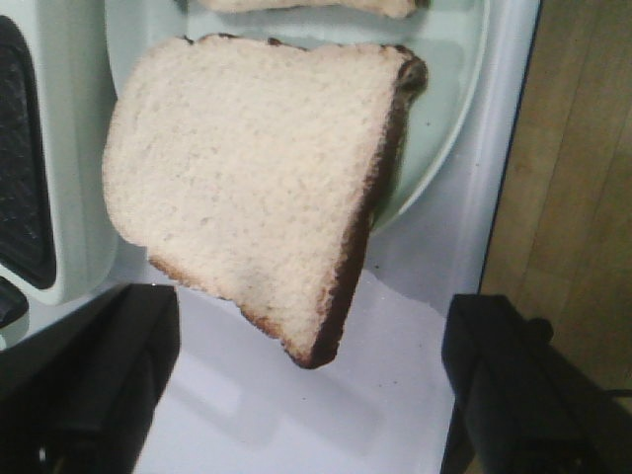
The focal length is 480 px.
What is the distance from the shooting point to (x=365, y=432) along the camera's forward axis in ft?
0.74

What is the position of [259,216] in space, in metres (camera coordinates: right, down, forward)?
(-0.021, 0.001, 0.175)

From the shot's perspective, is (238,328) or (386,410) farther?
(238,328)

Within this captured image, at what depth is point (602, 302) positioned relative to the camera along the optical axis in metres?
0.87

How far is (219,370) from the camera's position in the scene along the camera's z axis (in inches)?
11.17

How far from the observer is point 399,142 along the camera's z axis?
0.509 ft

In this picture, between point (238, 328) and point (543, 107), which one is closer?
point (238, 328)

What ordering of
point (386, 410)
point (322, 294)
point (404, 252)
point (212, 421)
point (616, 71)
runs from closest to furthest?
point (322, 294) < point (404, 252) < point (386, 410) < point (212, 421) < point (616, 71)

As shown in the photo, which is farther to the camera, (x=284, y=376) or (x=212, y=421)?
(x=212, y=421)

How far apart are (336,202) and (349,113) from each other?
2.9cm

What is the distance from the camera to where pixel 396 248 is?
19.0 centimetres

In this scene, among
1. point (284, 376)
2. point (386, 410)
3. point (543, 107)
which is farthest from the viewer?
point (543, 107)

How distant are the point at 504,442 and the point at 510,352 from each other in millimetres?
18

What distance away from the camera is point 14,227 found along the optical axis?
0.878 feet

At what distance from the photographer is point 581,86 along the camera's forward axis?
2.669 ft

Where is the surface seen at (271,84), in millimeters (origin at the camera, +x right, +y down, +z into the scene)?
(-17, -48, 177)

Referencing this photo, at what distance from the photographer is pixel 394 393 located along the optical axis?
210 millimetres

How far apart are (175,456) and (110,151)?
0.752 ft

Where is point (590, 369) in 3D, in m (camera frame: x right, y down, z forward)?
(0.513, 0.291, 0.916)

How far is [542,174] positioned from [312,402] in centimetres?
77.6

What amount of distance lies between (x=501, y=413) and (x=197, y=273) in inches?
5.34

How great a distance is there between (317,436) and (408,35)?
194mm

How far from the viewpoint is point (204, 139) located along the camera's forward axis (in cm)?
19.3
